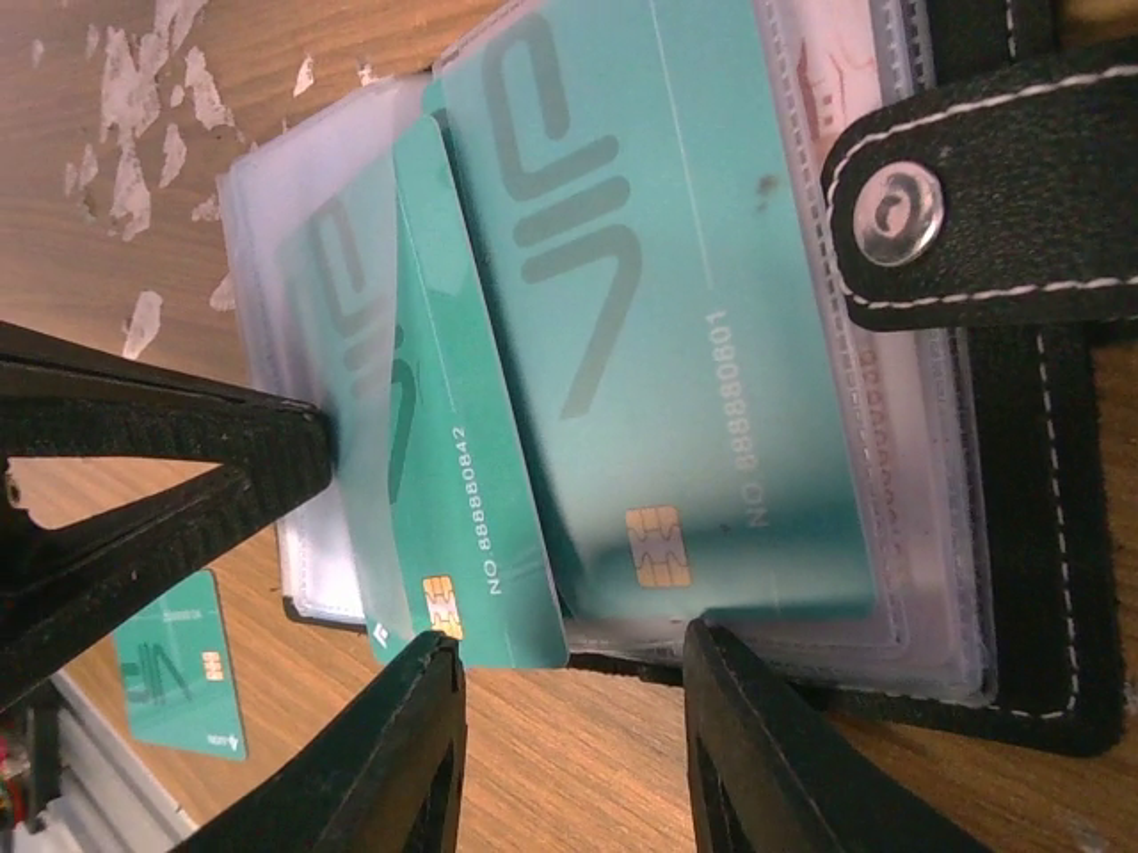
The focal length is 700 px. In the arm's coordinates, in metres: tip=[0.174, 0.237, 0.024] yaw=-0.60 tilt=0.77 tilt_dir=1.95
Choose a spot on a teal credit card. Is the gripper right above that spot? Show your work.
Teal credit card: at (649, 292)
Spot straight below the gripper: (609, 650)
Gap right in the picture ≈ 0.011 m
Gap up in the picture ≈ 0.050 m
Picture right, in the arm's axes = (cos(yaw), sin(yaw)) = (cos(-0.60), sin(-0.60)) = (0.825, -0.565)
Picture up, in the arm's axes = (-sin(yaw), cos(yaw)) = (0.565, 0.825)
Move = gap right × picture right + gap up × picture up = 0.011 × (0.825, -0.565) + 0.050 × (0.565, 0.825) = (0.037, 0.035) m
Goal = tip + move = (0.174, 0.237) + (0.037, 0.035) = (0.211, 0.272) m
Distance to move = √(0.037² + 0.035²) = 0.051 m
Lined up (within 0.02 m)? 0.051 ≥ 0.02, so no
